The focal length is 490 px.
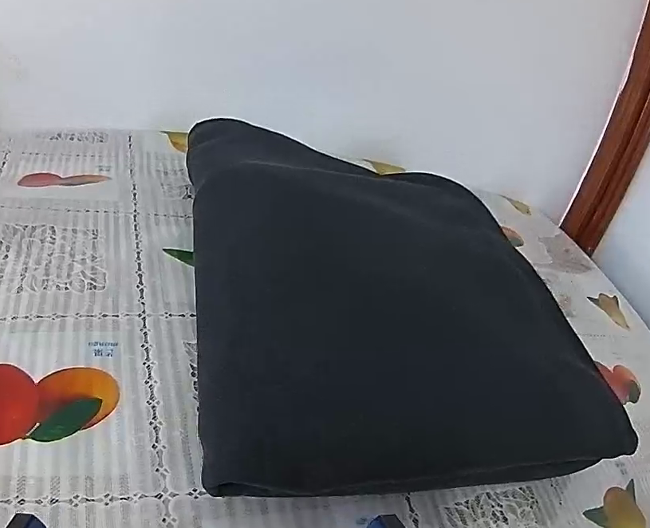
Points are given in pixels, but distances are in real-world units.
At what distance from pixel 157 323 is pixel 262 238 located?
0.263ft

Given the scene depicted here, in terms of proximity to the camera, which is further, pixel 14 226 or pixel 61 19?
pixel 61 19

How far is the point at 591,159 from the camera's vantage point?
2.490 ft

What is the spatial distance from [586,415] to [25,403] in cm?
32.5

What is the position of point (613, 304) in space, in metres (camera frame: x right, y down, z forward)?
(0.388, 0.025, 0.572)

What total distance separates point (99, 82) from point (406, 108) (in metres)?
0.363

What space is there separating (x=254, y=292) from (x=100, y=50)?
36.2 cm

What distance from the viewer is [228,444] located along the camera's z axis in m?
0.191

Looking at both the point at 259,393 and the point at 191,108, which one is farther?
the point at 191,108

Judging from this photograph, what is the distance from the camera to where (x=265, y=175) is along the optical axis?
33.9 cm

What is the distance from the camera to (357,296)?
261 millimetres

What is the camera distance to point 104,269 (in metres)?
0.301

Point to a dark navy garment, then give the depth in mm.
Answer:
(382,325), 252 mm

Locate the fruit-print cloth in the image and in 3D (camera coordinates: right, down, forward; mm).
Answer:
(55, 332), at (-151, 34, 244)

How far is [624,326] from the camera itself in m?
0.533

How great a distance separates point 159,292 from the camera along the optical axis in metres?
0.300

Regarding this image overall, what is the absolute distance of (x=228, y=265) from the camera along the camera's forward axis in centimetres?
26.7

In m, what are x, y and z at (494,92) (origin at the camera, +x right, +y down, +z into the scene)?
(0.244, -0.247, 0.632)
